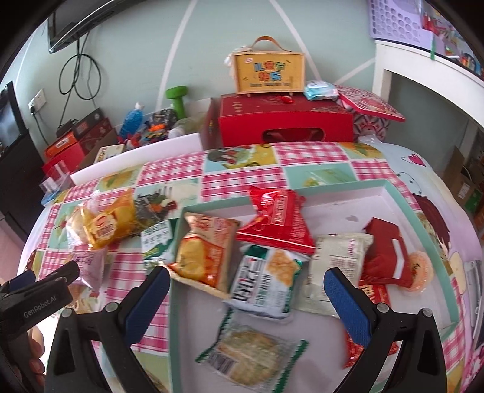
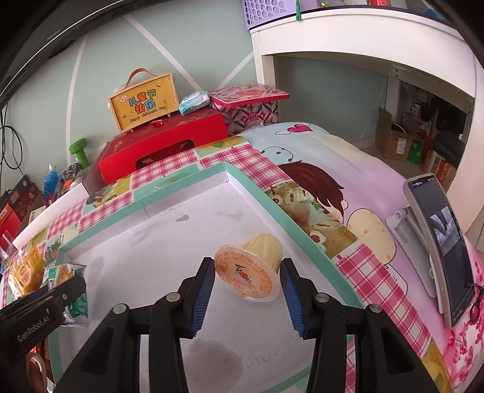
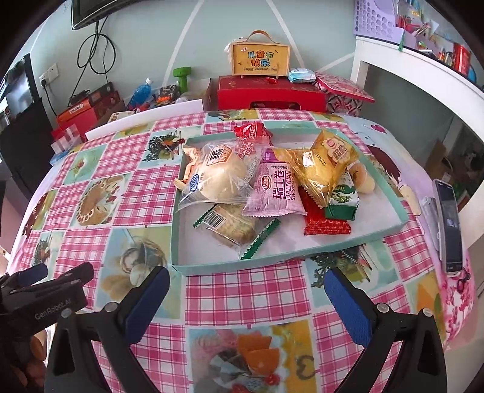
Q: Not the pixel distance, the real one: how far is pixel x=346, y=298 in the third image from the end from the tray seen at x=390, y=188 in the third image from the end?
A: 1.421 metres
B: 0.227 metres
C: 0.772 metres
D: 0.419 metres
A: B
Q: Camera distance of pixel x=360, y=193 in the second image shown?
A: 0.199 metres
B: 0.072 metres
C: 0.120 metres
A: A
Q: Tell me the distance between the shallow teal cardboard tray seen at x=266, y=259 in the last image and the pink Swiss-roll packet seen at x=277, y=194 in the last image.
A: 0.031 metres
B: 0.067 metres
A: B
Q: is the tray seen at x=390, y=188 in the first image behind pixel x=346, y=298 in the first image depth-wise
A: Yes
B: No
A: A
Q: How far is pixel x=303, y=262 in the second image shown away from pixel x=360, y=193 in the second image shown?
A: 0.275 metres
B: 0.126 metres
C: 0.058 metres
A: B
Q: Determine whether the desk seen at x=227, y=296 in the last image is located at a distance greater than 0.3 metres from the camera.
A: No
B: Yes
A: A
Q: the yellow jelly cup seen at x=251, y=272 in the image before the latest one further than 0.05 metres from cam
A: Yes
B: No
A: A
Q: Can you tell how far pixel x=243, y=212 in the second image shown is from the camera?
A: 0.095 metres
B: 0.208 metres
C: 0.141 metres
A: B
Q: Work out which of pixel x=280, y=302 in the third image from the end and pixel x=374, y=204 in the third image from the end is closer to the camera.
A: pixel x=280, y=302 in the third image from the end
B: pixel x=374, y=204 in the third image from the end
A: A
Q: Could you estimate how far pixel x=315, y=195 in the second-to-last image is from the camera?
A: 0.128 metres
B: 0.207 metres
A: B
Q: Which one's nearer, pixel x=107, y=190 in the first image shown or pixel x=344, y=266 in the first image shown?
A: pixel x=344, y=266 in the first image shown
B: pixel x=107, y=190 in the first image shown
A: A
